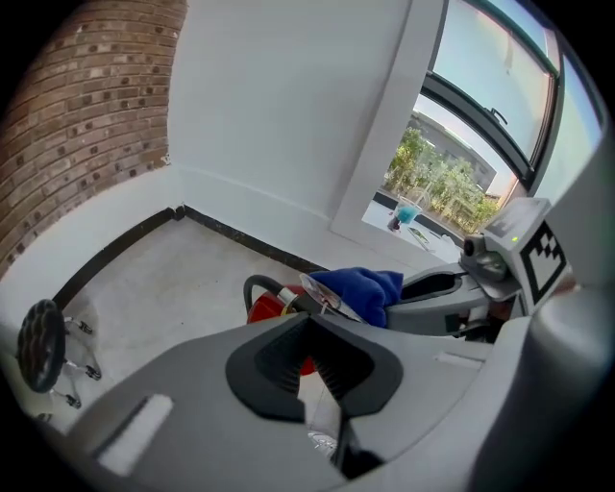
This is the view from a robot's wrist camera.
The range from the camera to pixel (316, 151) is 43 cm.
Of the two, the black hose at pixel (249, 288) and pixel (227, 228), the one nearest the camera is the black hose at pixel (249, 288).
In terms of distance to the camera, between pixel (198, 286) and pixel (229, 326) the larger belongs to pixel (198, 286).
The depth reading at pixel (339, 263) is 64 cm.
